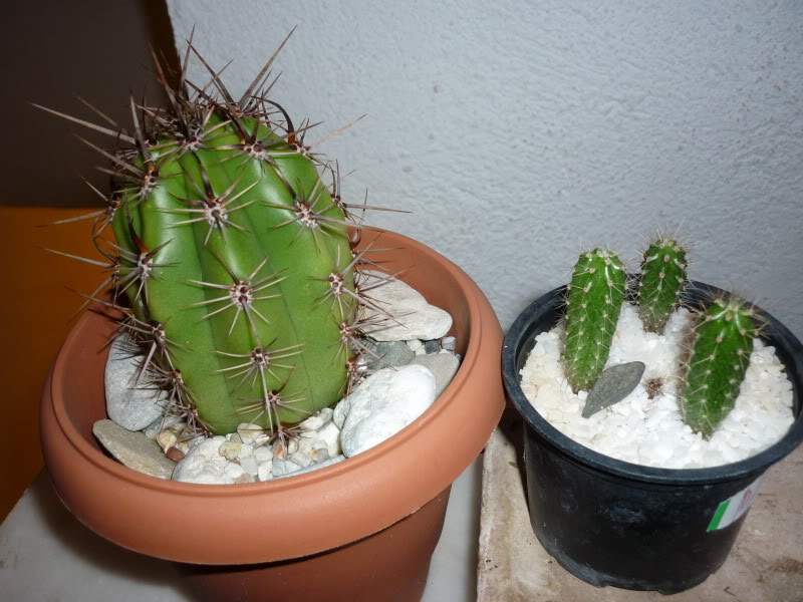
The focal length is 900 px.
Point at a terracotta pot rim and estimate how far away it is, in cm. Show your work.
Location: (335, 474)
Edge pixels: (62, 498), (500, 401)
Apparent size = √((500 − 62)² + (498 − 401)²) = 449 px
Physical size ≈ 15.9 cm
Distance from the camera = focal length × physical size ÷ apparent size = 900 × 15.9 ÷ 449 = 31.9 cm
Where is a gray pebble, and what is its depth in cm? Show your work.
Location: (127, 396)
Edge pixels: (113, 341), (143, 427)
Apparent size = √((143 − 113)² + (427 − 341)²) = 91 px
Physical size ≈ 3.7 cm
Distance from the camera = focal length × physical size ÷ apparent size = 900 × 3.7 ÷ 91 = 36.6 cm
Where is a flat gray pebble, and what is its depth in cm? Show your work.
Location: (613, 386)
Edge pixels: (583, 411), (642, 362)
Apparent size = √((642 − 583)² + (411 − 362)²) = 77 px
Physical size ≈ 3.0 cm
Distance from the camera = focal length × physical size ÷ apparent size = 900 × 3.0 ÷ 77 = 35.1 cm
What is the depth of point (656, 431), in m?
0.34
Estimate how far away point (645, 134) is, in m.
0.41
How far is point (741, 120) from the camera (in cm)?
40.6
